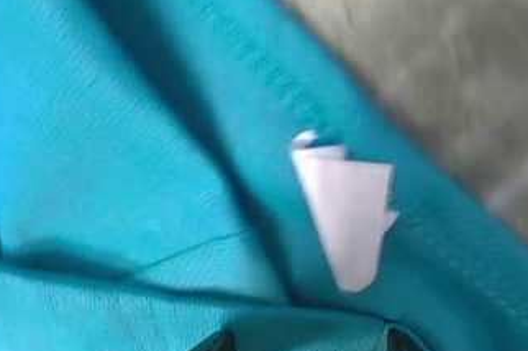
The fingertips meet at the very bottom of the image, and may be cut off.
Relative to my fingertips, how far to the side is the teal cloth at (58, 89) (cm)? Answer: 4.9cm left
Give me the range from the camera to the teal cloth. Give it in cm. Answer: 12.7cm
